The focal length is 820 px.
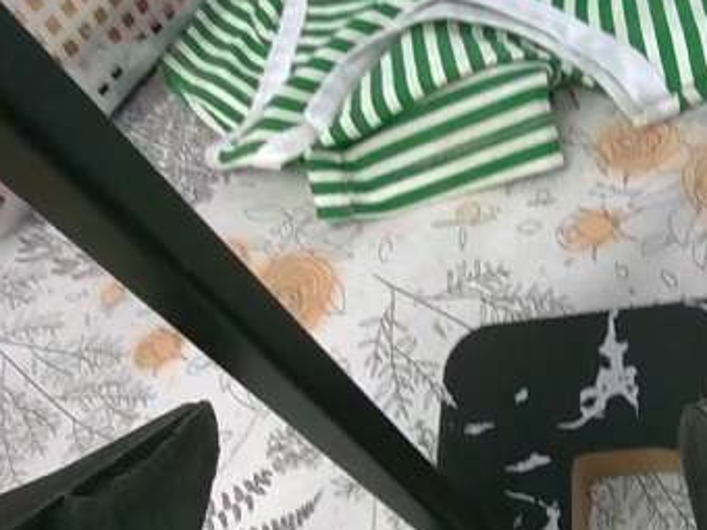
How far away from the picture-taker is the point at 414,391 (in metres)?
0.27

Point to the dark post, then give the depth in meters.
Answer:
(94,165), 0.094 meters

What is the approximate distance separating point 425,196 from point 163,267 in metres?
0.21

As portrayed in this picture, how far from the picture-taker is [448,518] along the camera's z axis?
0.587 feet

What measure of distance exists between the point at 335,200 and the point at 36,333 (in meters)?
0.15

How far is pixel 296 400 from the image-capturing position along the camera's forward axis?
5.13 inches

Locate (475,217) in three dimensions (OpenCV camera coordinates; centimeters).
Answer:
(4.4, -1.7, 29.5)

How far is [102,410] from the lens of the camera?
32.4 cm

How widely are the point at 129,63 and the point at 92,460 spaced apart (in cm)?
33.9

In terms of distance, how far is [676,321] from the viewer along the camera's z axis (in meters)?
0.22

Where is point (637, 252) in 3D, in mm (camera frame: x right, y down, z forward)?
(92, -4, 256)

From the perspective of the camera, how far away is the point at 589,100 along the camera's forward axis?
0.30 metres

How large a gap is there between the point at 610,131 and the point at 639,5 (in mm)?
53

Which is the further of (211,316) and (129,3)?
(129,3)

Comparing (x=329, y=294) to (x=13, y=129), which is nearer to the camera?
(x=13, y=129)

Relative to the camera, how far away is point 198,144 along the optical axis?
395mm

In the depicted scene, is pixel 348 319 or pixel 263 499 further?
pixel 348 319

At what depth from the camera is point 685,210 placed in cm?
25.7
